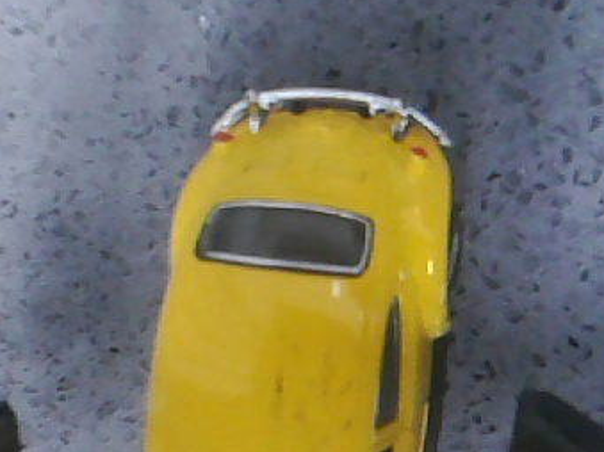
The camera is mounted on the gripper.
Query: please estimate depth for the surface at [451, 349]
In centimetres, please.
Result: 15.3
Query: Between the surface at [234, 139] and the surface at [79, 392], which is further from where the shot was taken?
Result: surface at [79, 392]
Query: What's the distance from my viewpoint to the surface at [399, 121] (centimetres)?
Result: 14.1
